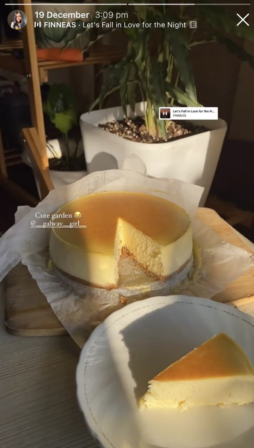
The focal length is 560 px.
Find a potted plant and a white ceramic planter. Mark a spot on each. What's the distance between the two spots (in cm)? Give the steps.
Potted plant: at (63, 145), depth ≈ 118.1 cm
White ceramic planter: at (154, 155), depth ≈ 94.2 cm
Gap across the image ≈ 18.8 cm
Depth gap = 118.1 - 94.2 = 23.9 cm
Total distance = √(gap across the image² + depth gap²) = √(18.8² + 23.9²) = 30.4 cm
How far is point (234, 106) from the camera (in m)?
1.12
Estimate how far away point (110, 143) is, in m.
0.98
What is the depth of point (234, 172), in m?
1.25
